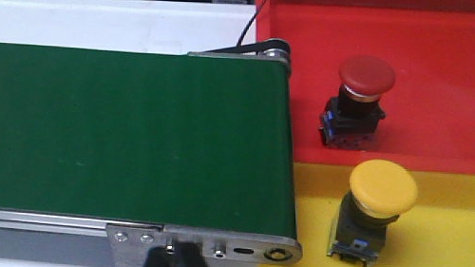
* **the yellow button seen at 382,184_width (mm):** 37
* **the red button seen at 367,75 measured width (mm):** 36
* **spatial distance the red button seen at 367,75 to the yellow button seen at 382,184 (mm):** 93
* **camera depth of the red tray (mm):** 487
